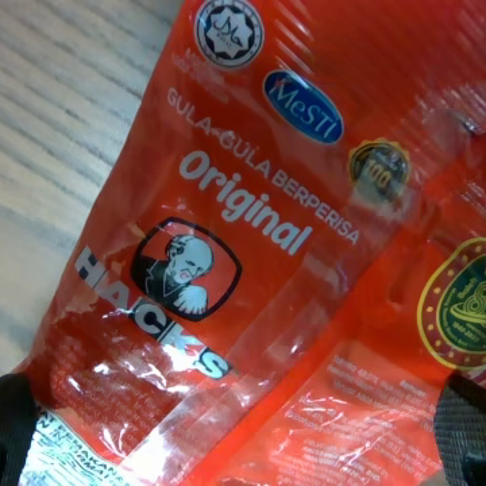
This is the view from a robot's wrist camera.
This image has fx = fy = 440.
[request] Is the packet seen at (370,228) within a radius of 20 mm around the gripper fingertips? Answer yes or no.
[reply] no
